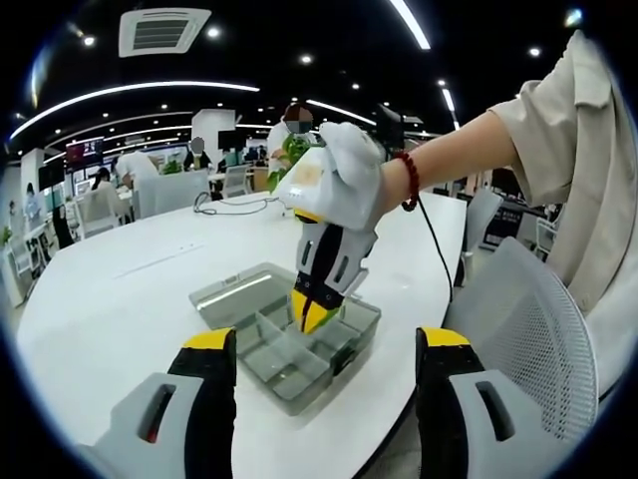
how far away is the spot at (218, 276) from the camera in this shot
37.9 centimeters

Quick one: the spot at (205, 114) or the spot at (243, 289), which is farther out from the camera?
the spot at (205, 114)

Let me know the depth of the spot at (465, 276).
100.2 centimeters

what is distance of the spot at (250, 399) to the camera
16.0 centimeters

